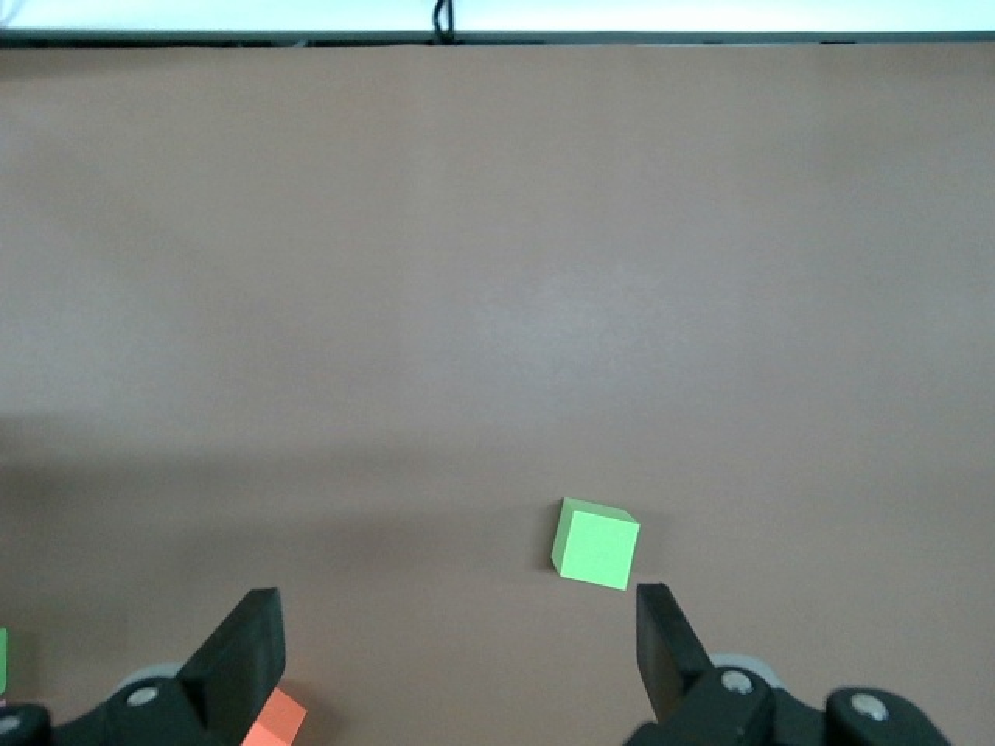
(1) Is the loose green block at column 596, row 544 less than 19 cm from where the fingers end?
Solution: no
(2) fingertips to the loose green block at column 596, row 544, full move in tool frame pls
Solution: 9.8 cm right, 13.1 cm down, 35.2 cm forward
